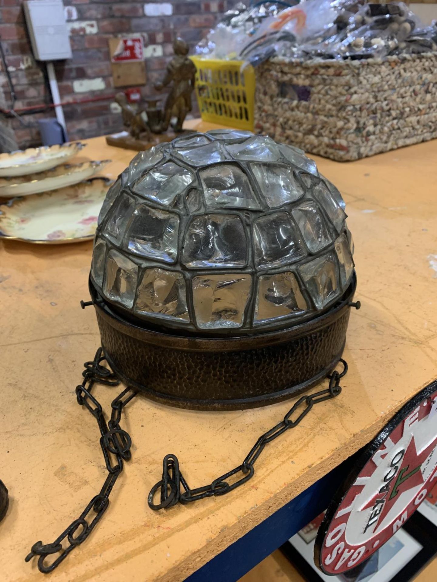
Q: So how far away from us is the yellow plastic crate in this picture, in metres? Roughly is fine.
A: around 1.5 m
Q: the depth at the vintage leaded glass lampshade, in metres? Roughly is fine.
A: around 0.7 m
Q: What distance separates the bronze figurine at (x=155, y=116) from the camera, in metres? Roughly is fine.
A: around 1.4 m
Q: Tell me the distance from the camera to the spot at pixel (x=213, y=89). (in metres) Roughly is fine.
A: around 1.5 m
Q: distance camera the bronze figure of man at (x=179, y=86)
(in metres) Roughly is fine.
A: around 1.3 m
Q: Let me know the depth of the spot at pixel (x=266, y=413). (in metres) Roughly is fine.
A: around 0.8 m
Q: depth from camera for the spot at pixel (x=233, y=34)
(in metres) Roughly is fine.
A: around 1.4 m
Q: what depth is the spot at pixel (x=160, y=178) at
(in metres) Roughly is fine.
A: around 0.7 m
